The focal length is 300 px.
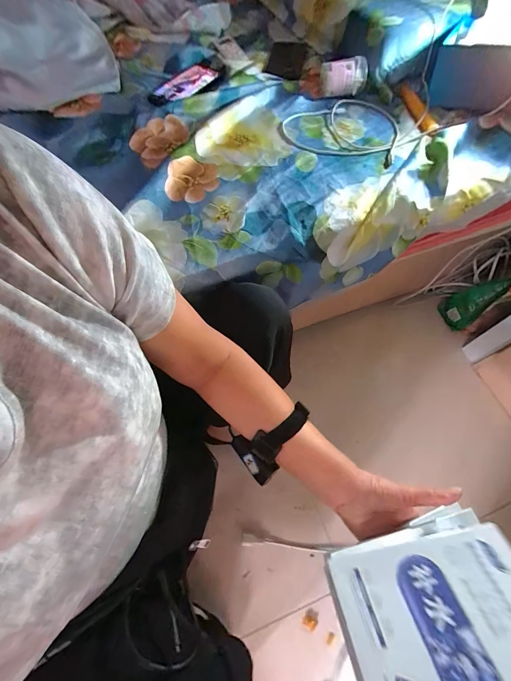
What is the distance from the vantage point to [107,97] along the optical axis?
23.62 inches

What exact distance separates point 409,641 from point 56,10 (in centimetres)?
117.4

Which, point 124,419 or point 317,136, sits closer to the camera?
point 124,419

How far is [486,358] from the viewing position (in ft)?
2.629

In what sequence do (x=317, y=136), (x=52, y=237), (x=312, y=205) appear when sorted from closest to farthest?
(x=52, y=237), (x=312, y=205), (x=317, y=136)

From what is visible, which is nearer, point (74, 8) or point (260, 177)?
point (260, 177)

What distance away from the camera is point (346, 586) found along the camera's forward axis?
265 millimetres

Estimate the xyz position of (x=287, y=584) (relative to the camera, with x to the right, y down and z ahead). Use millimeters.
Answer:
(67, 523, 640)

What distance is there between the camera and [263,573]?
0.647 meters

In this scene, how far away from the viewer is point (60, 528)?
187mm

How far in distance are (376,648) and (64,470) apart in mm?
273

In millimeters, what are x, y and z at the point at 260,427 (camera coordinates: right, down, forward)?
(7, 107, 369)

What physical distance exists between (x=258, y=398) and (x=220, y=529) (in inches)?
19.07

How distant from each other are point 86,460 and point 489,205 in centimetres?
67.2

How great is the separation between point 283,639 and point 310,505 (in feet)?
0.815

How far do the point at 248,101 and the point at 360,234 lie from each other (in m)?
0.374

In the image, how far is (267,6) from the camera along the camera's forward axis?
77.1 cm

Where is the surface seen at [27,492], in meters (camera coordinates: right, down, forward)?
(-0.133, 0.089, 0.175)

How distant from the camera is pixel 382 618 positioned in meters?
0.248

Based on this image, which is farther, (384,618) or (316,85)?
(316,85)

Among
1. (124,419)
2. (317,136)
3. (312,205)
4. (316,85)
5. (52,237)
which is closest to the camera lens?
(52,237)

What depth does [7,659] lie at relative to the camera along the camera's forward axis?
0.530ft

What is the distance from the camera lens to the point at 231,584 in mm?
643
